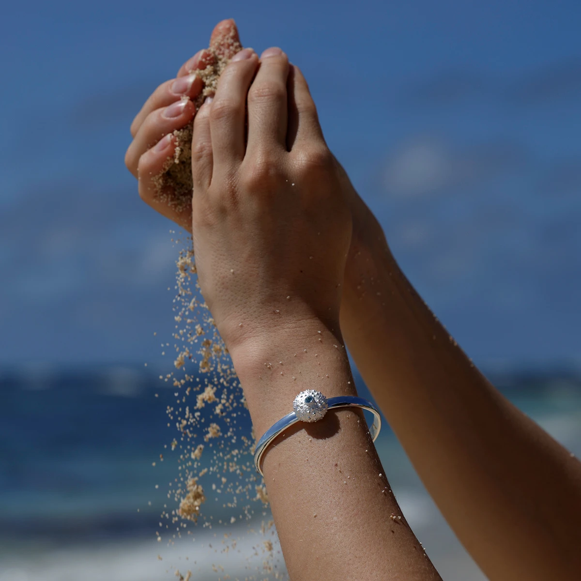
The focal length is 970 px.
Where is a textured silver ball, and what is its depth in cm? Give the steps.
Location: (310, 405)
Edges: (293, 409), (326, 402)
Apparent size = sqrt((326 - 293)**2 + (409 - 402)**2) = 34 px
Real size ~ 1.7 cm
Distance = focal length * real size / apparent size = 970 * 1.7 / 34 = 48.5 cm
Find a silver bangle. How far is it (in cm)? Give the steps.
Location: (313, 412)
Edges: (256, 442), (366, 400)
Apparent size = sqrt((366 - 256)**2 + (442 - 400)**2) = 118 px
Real size ~ 6.0 cm
Distance = focal length * real size / apparent size = 970 * 6.0 / 118 = 49.3 cm
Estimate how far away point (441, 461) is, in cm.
65.4
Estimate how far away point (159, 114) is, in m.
0.646
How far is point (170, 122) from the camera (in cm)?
64.0
